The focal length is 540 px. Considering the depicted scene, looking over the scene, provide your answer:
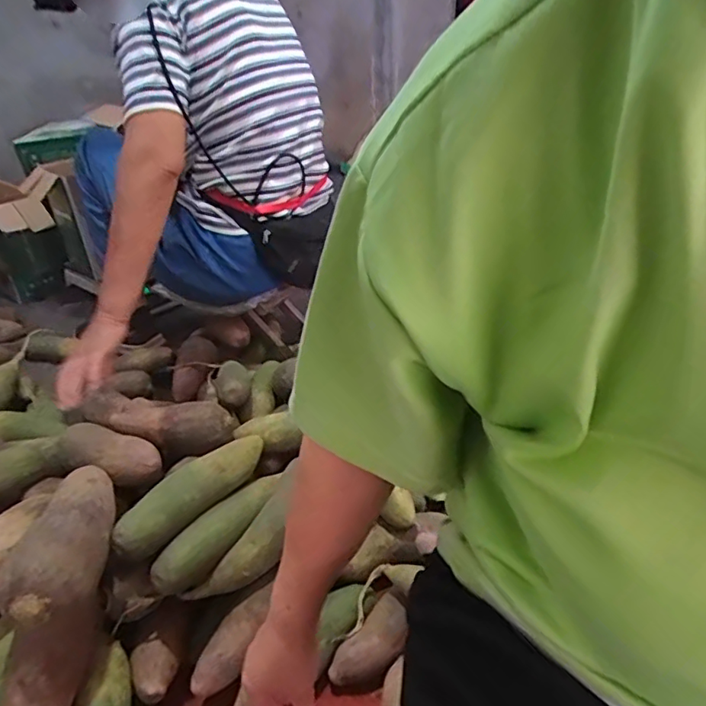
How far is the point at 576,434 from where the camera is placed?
198 millimetres

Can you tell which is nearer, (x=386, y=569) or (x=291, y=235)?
(x=386, y=569)

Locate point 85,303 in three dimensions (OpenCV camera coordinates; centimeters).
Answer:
(-74.9, -13.8, 152.0)

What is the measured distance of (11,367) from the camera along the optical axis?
105.3 cm

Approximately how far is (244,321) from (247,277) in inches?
5.31

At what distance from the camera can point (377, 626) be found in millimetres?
630

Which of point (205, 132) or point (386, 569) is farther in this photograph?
point (205, 132)

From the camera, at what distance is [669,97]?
0.143 m

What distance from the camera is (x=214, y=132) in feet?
2.902

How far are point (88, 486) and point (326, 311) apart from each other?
446 millimetres

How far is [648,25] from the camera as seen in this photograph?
0.480 ft

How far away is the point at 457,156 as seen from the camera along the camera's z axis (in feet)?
0.601

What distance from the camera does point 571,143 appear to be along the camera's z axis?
6.76 inches

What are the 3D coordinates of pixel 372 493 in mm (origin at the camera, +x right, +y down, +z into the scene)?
(14, 100, 387)

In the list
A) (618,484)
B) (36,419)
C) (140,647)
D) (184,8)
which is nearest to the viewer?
(618,484)

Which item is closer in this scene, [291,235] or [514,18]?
[514,18]

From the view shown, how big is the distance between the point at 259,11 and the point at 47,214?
835 millimetres

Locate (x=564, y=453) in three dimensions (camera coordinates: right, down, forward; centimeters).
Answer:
(7.9, 3.7, 20.3)

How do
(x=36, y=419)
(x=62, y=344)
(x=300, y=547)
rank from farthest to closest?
(x=62, y=344) > (x=36, y=419) > (x=300, y=547)

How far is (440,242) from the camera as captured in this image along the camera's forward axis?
19.3 cm

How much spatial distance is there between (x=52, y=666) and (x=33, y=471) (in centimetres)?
26.9

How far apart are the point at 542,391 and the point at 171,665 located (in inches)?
22.50

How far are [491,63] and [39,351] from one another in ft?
4.200
